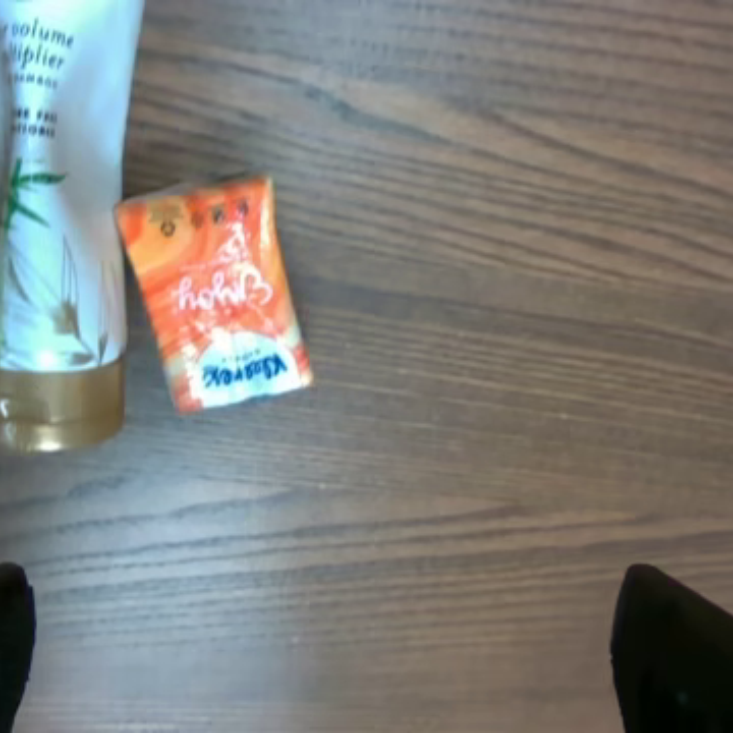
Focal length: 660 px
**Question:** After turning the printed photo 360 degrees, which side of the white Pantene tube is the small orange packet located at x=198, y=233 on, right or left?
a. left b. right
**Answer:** b. right

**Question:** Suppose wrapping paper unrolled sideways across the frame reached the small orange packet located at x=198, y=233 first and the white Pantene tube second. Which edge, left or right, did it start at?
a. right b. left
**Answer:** a. right

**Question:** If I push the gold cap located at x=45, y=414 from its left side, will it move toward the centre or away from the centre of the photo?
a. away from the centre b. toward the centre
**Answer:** b. toward the centre

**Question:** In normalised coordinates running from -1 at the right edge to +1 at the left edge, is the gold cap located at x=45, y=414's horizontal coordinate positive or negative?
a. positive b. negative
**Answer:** a. positive

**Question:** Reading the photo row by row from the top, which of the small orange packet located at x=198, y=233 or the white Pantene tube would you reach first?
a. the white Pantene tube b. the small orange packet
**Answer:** a. the white Pantene tube

